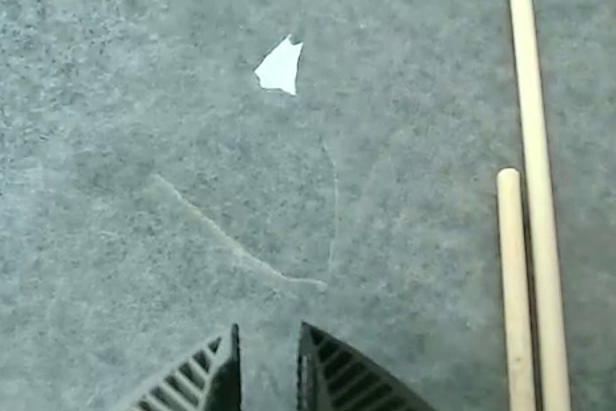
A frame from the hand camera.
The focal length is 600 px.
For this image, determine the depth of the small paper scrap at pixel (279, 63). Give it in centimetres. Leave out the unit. 17.9
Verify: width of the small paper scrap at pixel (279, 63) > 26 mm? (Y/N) N
